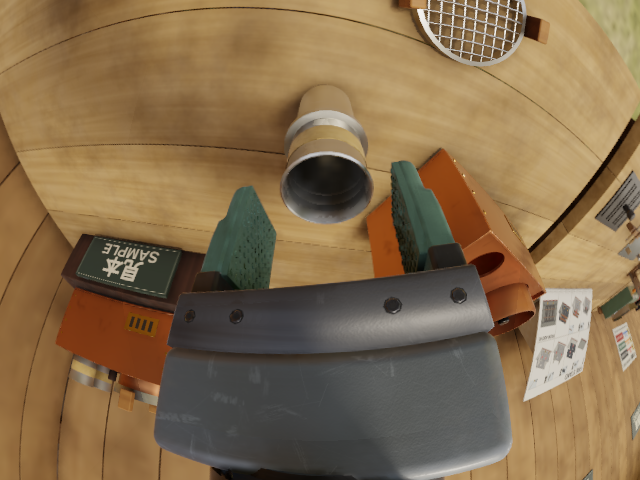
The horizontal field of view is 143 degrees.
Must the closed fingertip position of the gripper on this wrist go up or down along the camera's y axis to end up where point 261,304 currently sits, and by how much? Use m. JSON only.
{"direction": "down", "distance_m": 0.038}

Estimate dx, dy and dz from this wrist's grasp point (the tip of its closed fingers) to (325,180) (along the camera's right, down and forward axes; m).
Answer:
(0.000, -0.021, 0.043)

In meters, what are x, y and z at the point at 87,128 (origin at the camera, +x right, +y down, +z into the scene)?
(-0.285, -0.137, 0.199)

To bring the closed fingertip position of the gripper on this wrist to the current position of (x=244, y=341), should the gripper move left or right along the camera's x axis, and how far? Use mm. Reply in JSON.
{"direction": "left", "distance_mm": 24}

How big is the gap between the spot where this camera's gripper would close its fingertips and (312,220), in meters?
0.023

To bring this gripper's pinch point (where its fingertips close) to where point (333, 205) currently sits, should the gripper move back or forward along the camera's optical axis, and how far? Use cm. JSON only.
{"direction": "forward", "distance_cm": 2.6}

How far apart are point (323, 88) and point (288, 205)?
115 millimetres

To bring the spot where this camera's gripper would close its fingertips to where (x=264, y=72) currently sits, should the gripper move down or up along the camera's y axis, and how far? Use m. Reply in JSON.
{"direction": "up", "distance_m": 0.125}

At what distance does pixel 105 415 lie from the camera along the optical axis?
0.337 m

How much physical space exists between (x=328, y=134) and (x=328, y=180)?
0.047 meters

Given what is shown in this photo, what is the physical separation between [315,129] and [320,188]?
43 millimetres

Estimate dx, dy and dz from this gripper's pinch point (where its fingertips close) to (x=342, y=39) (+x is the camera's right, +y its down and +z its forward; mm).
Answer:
(15, -143, 32)

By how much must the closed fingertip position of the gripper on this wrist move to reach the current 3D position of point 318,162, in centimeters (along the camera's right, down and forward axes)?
(-0.5, -3.8, 5.6)

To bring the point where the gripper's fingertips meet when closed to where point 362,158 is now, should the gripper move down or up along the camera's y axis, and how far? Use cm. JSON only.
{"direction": "up", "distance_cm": 2.4}

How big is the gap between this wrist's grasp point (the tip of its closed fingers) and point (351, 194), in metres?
0.029

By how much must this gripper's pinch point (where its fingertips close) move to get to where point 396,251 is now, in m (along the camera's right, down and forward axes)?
(0.073, 0.031, 0.118)

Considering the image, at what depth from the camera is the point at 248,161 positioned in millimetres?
260

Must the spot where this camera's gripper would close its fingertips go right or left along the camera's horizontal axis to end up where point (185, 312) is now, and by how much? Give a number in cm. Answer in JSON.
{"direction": "left", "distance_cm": 4.7}

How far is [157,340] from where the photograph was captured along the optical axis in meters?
0.308

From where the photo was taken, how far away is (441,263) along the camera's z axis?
71 mm
